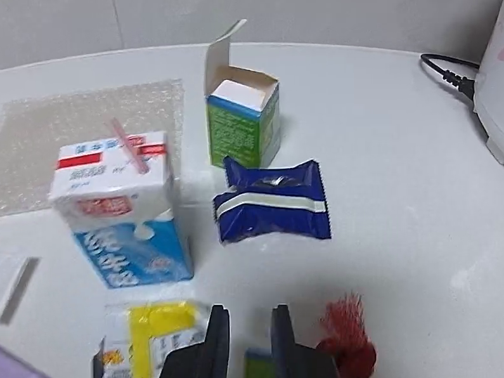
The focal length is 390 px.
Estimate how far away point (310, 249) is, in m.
0.290
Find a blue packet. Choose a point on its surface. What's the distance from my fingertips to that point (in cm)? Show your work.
Where the fingertips would meet: at (257, 330), depth: about 12.9 cm
Blue packet: at (264, 200), depth: about 28.4 cm
Forward = object depth - fingertip depth = 28.4 - 12.9 = 15.5 cm
Right of the fingertips: about 0.6 cm
Down from the fingertips: about -5.2 cm
Distance = sqrt(forward^2 + right^2 + down^2) = sqrt(15.5^2 + 0.6^2 + (-5.2)^2) = 16.4 cm
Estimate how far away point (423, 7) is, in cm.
41.0
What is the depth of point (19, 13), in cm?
39.7
